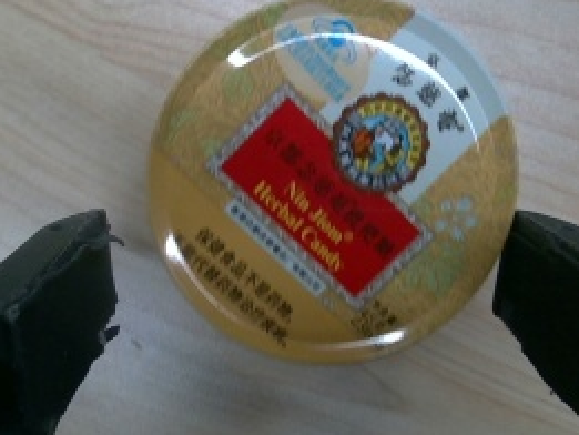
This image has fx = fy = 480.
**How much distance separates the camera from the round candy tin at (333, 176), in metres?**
0.088 metres.

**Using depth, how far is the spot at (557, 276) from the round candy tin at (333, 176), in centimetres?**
3.9 centimetres.

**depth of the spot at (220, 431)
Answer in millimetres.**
124 millimetres.

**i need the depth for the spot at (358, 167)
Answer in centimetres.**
8.8 centimetres.

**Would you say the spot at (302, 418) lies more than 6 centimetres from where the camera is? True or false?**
True.

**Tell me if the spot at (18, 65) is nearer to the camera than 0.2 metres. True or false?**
True.

